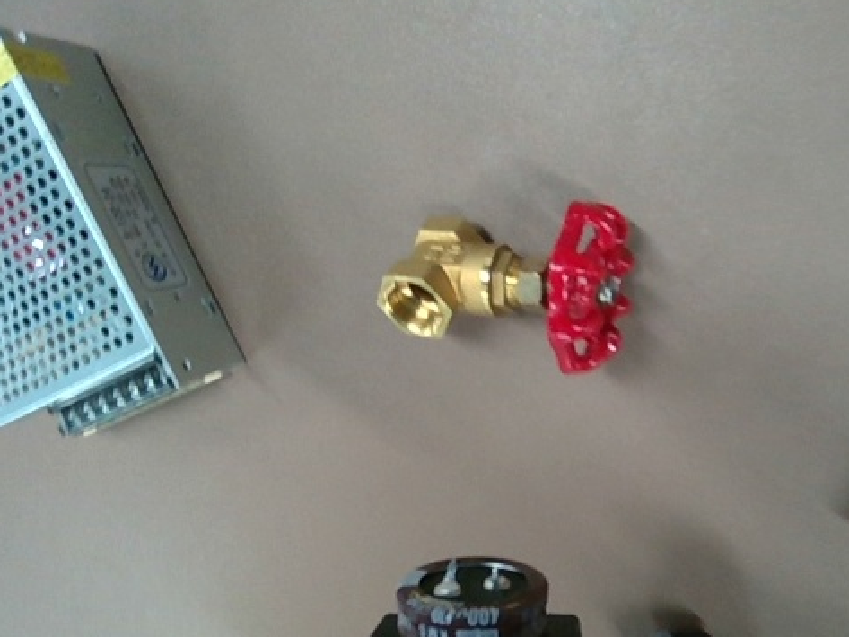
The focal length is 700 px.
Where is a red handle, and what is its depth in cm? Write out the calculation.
Pixel: (591, 259)
Opposite edges: (582, 370), (595, 203)
Apparent span = sqrt((595 - 582)^2 + (370 - 203)^2) = 168 px
Real span ≈ 4.8 cm
Depth = focal length * real span / apparent span = 700 * 4.8 / 168 = 20.0 cm
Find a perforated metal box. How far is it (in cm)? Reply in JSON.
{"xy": [79, 313], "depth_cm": 25.1}
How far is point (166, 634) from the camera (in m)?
0.346
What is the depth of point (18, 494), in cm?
34.4
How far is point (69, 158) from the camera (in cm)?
23.5
